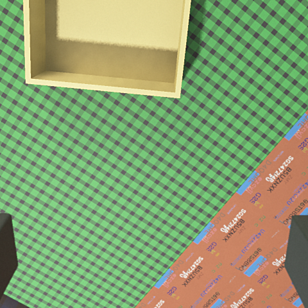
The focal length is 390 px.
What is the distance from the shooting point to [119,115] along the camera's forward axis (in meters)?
0.414

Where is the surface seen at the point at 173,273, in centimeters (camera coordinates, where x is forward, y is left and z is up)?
(159.0, -8.0, -48.8)

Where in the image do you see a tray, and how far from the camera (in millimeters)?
[107,45], 386 millimeters

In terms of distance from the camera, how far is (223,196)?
0.445 metres

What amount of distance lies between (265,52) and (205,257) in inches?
50.56

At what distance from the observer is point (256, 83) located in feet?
1.307

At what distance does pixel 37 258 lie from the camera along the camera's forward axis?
48.2 cm

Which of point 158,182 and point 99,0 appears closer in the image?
point 99,0

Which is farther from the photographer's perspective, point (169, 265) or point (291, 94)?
point (169, 265)

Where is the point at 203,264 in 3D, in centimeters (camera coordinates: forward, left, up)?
(157.2, -19.9, -44.9)

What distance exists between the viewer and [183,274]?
5.221 ft

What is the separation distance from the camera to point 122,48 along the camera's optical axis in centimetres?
38.7

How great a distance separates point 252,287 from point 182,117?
1.387 metres

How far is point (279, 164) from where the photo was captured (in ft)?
4.621

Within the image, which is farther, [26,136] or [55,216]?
[55,216]

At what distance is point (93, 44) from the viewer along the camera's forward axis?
15.21 inches

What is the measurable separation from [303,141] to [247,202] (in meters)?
0.306

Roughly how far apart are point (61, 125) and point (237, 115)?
18.9 cm
